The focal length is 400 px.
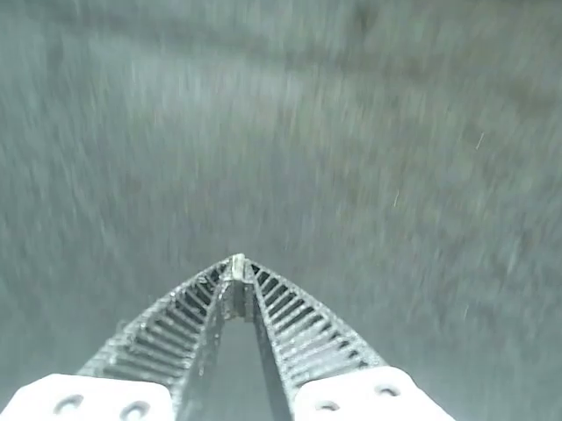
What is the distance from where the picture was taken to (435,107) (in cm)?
16.7

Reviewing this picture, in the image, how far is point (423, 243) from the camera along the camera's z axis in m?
0.157

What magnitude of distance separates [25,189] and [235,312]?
91 millimetres

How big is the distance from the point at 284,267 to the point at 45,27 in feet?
0.428

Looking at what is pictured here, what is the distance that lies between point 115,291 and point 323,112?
0.337 feet

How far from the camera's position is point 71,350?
12.8 centimetres

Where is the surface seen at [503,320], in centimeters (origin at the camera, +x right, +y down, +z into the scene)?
(8.9, 4.4, 15.5)

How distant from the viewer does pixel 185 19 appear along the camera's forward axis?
16.1cm

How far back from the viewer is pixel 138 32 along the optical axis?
158mm

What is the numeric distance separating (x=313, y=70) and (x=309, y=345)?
0.115 m

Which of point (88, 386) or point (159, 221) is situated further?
point (159, 221)

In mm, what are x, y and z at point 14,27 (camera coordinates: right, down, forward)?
(-100, -69, 154)

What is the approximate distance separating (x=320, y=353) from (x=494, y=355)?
10.4cm

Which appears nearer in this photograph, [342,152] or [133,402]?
[133,402]

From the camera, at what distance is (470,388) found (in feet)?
0.490

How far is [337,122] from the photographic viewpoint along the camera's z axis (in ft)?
0.529

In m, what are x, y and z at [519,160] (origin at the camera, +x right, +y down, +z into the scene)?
(0.103, -0.019, 0.168)

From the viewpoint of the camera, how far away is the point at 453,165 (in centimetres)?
16.4

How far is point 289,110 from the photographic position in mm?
159

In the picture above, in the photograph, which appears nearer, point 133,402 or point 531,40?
point 133,402

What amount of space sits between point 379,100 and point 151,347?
0.129 metres
